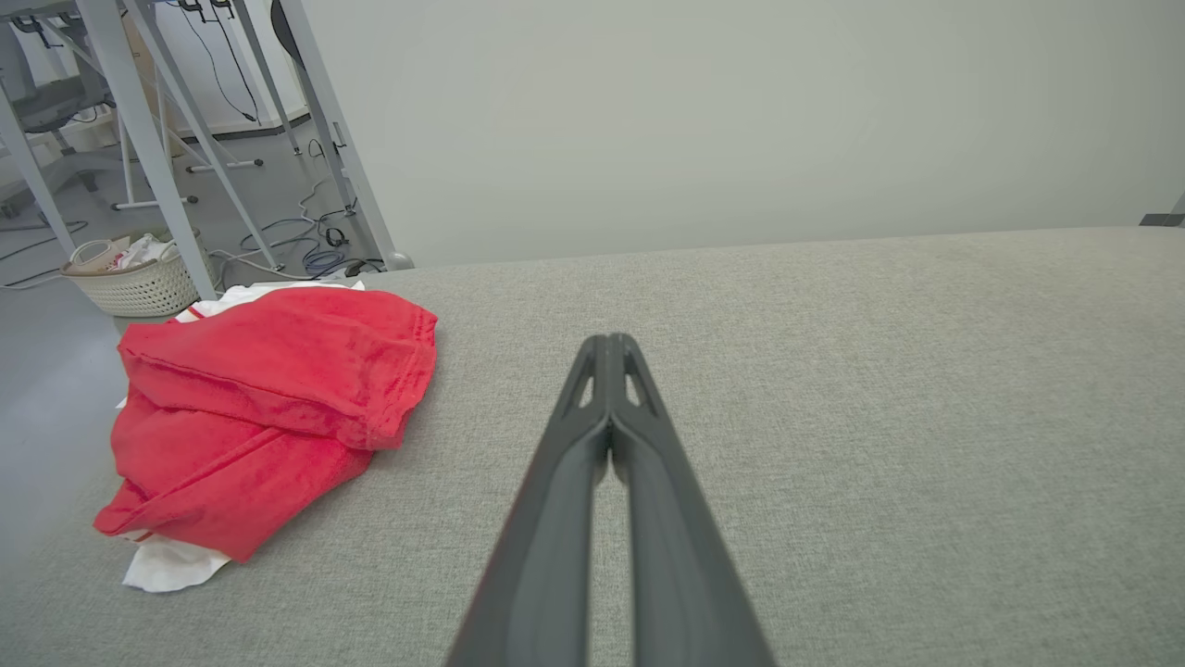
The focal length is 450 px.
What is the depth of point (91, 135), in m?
1.923
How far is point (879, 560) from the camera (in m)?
0.206
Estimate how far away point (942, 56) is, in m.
0.507
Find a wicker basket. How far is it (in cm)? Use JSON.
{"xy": [150, 290], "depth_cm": 107.6}
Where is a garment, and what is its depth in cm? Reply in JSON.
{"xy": [278, 385], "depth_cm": 24.6}
